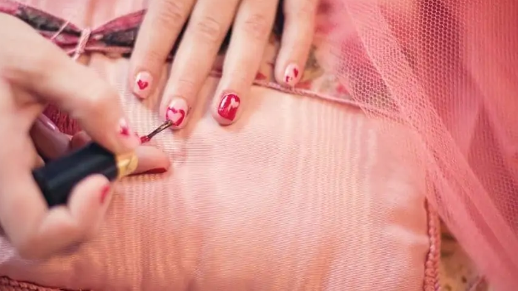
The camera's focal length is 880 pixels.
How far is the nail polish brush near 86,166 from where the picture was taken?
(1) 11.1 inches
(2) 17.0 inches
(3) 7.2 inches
(2) 17.0 inches
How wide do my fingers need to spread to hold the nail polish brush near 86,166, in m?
0.013 meters.
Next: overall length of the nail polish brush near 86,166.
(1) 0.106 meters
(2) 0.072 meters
(2) 0.072 meters
